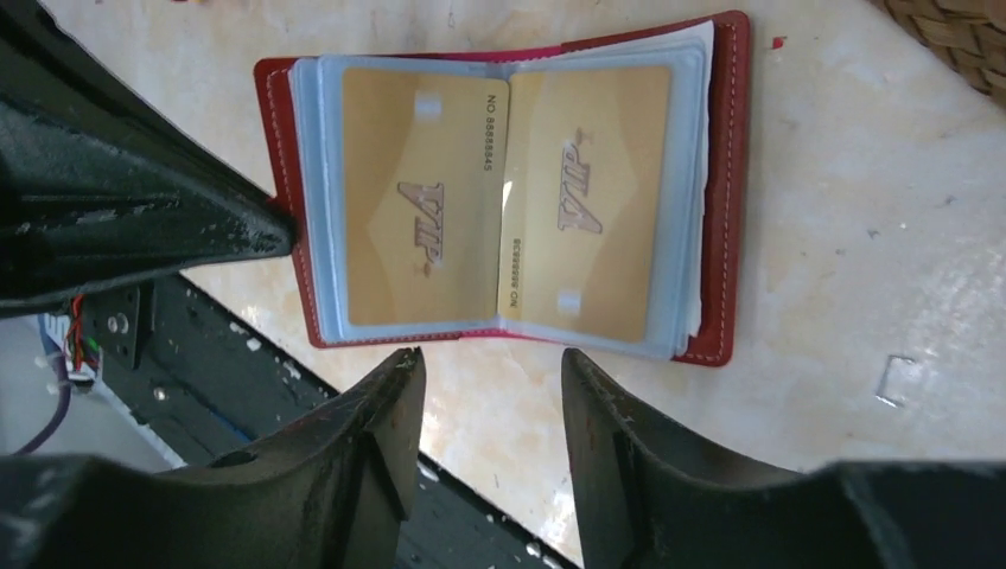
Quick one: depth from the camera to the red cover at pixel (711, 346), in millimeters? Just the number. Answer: 159
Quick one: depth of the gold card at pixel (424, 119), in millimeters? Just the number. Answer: 164
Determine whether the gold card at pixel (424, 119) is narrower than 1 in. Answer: no
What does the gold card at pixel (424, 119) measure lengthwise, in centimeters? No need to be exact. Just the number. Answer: 8
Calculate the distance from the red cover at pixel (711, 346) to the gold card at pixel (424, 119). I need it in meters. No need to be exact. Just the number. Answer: 0.12
